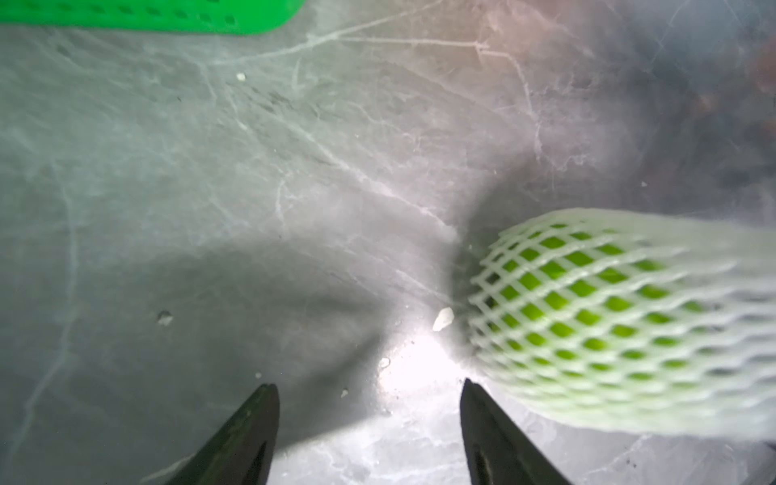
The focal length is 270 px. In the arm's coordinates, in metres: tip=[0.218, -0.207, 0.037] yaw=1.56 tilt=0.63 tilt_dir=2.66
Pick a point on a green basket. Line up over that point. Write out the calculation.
Green basket: pixel (211, 19)
Spot straight below the gripper: (357, 371)
Offset right in the picture ~ -0.058 m
Offset up in the picture ~ 0.128 m
Picture right, in the arm's axes = (cos(yaw), sin(yaw)) = (cos(1.56), sin(1.56)) = (0.011, 1.000)
Picture up, in the arm's axes = (-sin(yaw), cos(yaw)) = (-1.000, 0.011)
Move = offset right * picture right + offset up * picture up = -0.058 * (0.011, 1.000) + 0.128 * (-1.000, 0.011) = (-0.129, -0.057) m
Goal = tip + move = (0.218, -0.207) + (-0.129, -0.057) = (0.089, -0.264) m
Distance to move = sqrt((-0.129)**2 + (-0.057)**2) = 0.141 m
Lined up already (within 0.02 m)? 0.141 >= 0.02, so no
